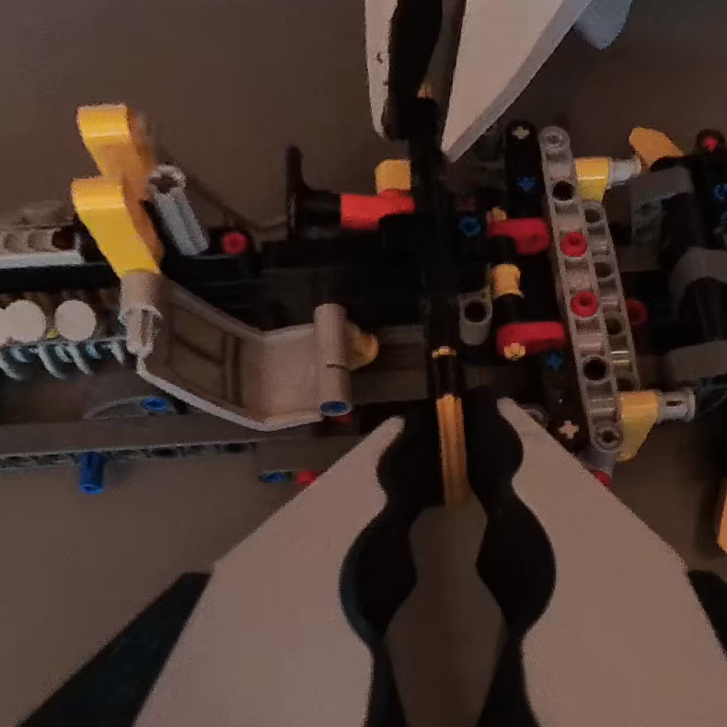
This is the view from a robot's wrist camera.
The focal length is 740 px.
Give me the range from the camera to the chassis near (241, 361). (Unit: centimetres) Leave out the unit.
16.8
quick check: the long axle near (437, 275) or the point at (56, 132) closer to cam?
long axle near (437, 275)
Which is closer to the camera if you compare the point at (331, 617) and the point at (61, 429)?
point at (331, 617)
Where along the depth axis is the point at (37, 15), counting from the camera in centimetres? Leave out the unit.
26.0
